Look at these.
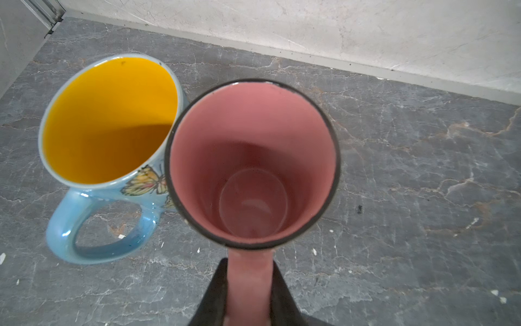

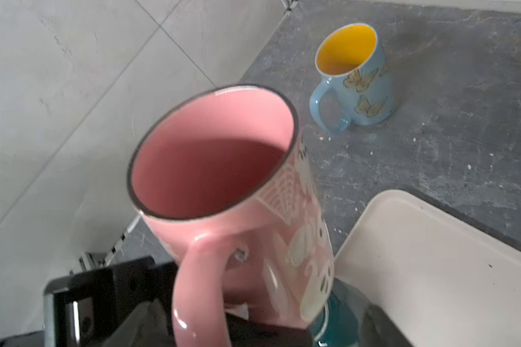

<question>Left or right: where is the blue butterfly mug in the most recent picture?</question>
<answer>Right.</answer>
